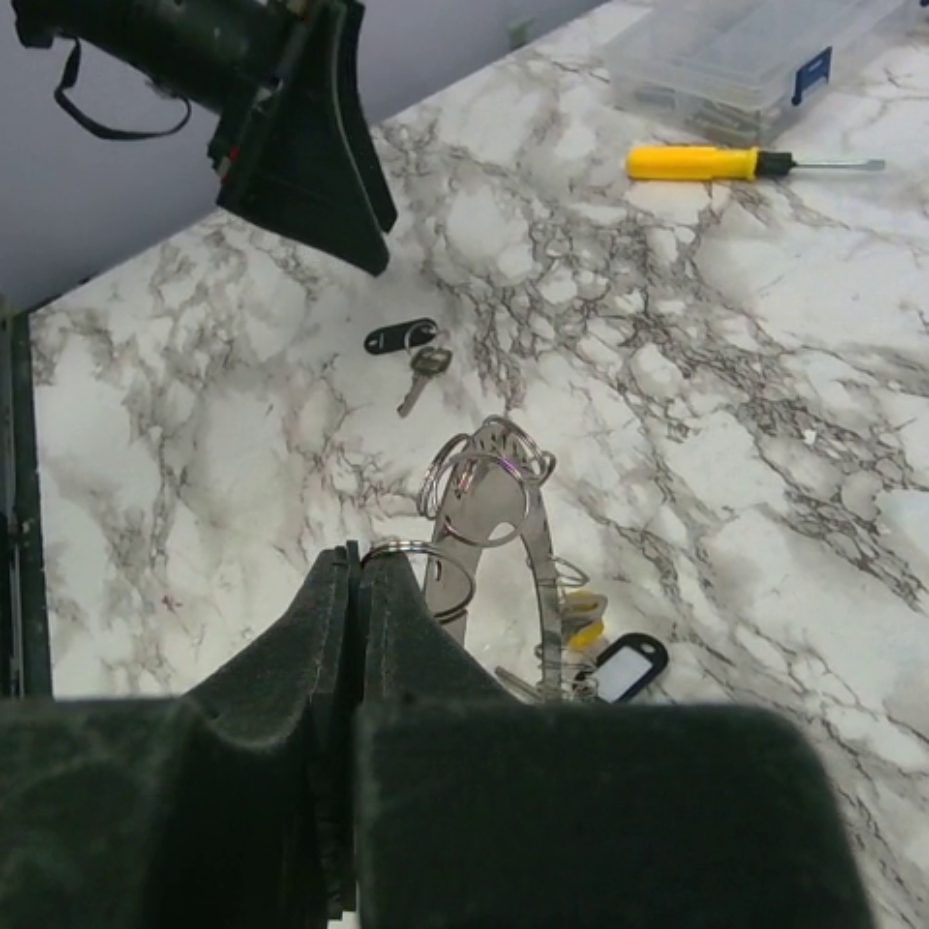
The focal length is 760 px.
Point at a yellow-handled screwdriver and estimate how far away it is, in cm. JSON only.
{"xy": [660, 163], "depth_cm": 48.3}
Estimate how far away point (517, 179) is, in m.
0.542
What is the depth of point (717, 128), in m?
0.489
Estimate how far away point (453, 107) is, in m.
0.630
